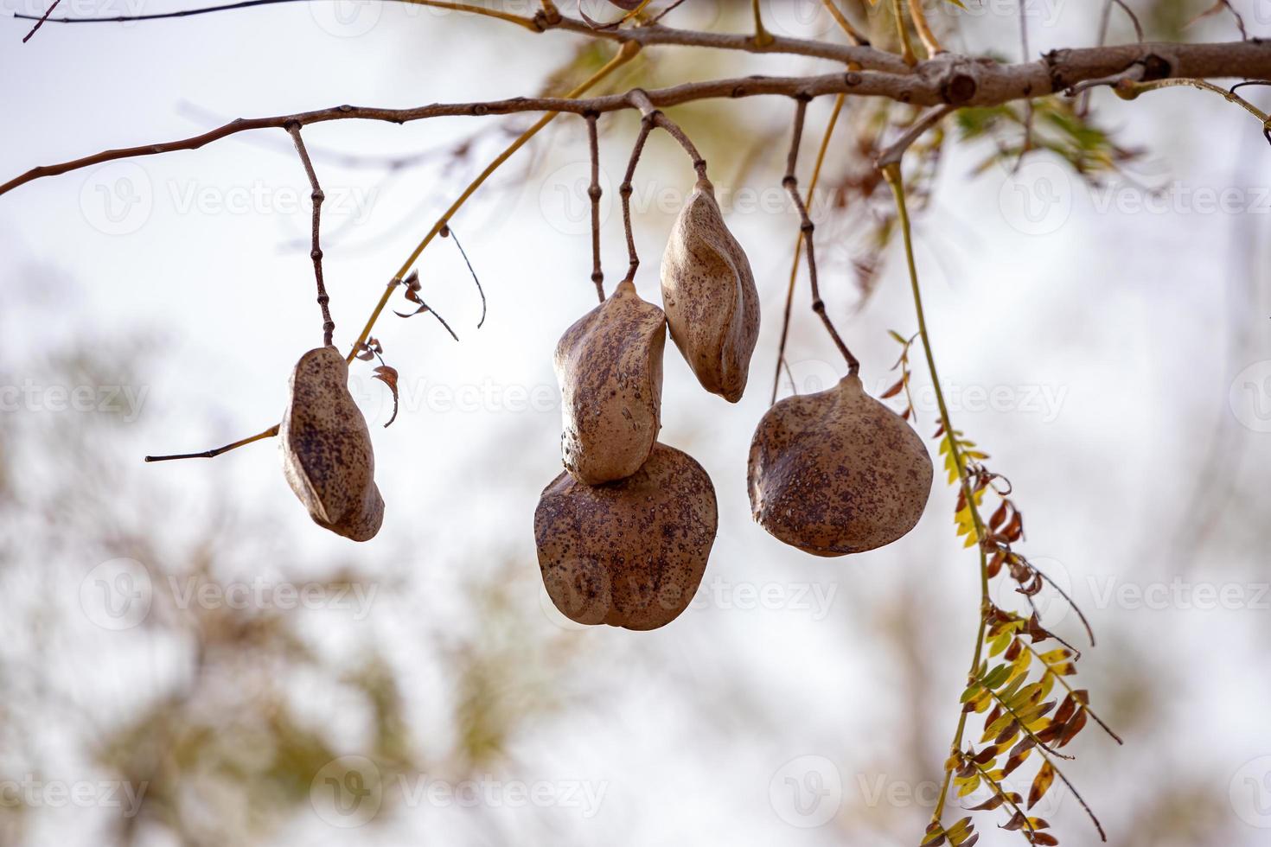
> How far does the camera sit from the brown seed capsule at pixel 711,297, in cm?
49cm
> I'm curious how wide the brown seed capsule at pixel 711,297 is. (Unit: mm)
26mm
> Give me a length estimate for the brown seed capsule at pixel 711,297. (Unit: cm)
6cm
